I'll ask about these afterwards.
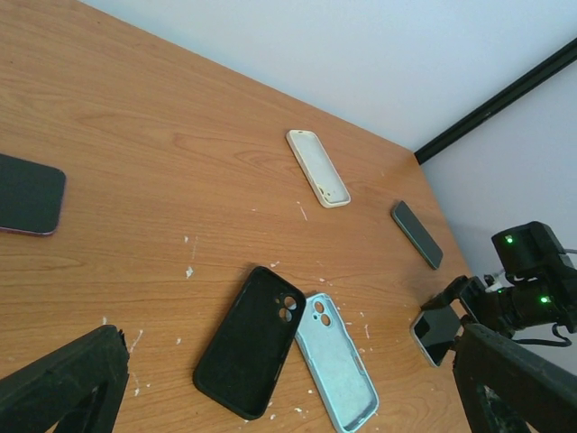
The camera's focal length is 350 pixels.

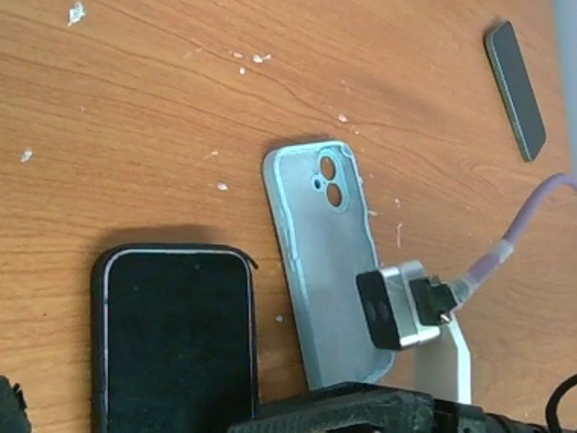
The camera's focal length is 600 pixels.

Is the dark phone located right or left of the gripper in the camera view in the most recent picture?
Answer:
Left
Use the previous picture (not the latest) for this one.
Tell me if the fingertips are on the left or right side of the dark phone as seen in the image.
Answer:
Right
